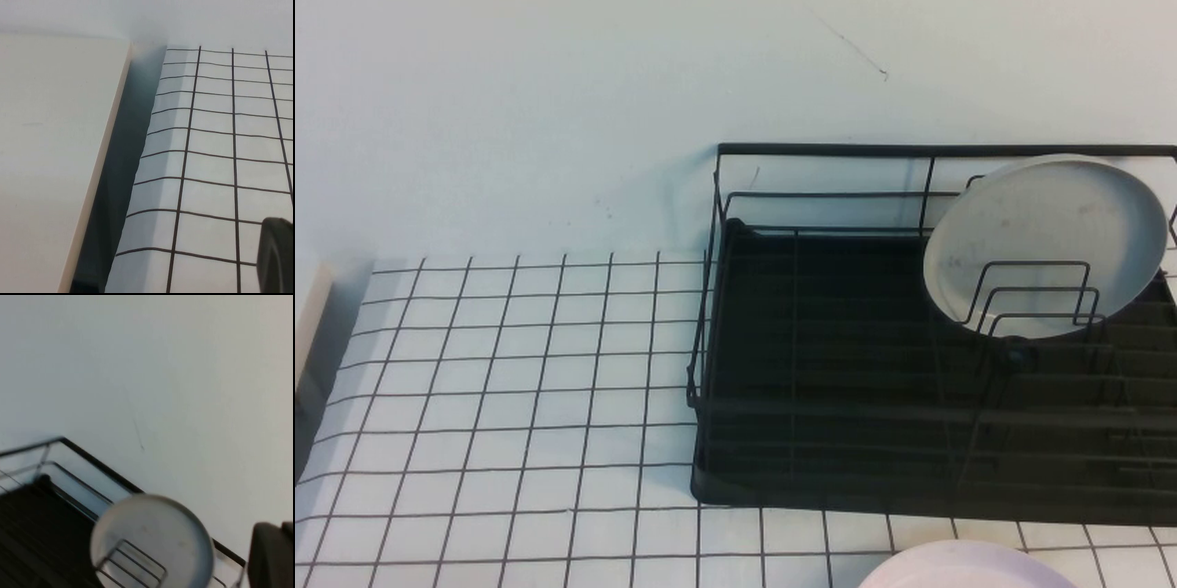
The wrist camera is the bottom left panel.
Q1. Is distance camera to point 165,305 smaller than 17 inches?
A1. nope

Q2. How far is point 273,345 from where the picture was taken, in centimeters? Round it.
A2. 55 centimeters

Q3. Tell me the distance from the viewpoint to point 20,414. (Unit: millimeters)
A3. 653 millimeters

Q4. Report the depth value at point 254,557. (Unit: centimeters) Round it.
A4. 11 centimeters

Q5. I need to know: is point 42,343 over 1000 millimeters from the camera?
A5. nope

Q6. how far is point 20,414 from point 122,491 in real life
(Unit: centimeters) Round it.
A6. 23 centimeters

